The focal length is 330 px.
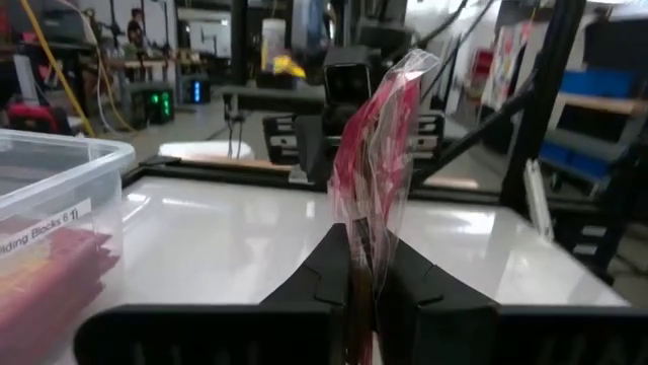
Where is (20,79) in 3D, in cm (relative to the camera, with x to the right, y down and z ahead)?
(-317.3, -110.1, 336.9)

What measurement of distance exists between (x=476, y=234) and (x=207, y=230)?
42.6cm

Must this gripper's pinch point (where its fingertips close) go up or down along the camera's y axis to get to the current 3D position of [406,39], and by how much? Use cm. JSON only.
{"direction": "up", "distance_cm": 17.5}

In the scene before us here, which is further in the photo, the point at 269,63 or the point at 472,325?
the point at 269,63

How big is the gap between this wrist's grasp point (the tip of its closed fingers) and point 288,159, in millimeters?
258

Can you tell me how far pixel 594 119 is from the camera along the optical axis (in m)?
2.560

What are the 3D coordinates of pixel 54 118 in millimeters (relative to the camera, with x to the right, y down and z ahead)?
(-2802, -696, 3332)

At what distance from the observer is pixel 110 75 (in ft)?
14.022

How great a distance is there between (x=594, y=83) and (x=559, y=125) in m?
0.493

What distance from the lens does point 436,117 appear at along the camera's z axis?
294 mm

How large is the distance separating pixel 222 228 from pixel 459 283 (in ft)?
1.502

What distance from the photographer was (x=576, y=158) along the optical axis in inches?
105.25

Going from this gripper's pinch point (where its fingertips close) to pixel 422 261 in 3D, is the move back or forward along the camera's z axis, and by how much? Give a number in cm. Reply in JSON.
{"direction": "back", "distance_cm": 3.4}

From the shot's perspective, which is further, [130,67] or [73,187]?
[130,67]

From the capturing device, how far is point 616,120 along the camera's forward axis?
7.735ft

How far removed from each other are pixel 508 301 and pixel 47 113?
4293mm

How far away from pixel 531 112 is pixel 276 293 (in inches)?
26.37

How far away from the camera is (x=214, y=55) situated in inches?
215.87

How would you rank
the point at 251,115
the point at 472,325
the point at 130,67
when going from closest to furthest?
the point at 472,325 → the point at 251,115 → the point at 130,67

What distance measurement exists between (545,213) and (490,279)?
9.65 inches

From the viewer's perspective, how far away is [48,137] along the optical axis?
313mm

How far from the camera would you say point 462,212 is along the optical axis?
62.0 cm

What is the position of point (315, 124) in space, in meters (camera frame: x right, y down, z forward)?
(-0.011, -0.061, 0.327)

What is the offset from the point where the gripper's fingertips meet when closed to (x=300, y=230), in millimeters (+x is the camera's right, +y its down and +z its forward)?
(-51, 49, 393)

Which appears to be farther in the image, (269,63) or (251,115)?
(269,63)

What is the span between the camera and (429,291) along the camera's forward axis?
0.063m

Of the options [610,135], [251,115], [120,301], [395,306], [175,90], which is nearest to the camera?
[395,306]
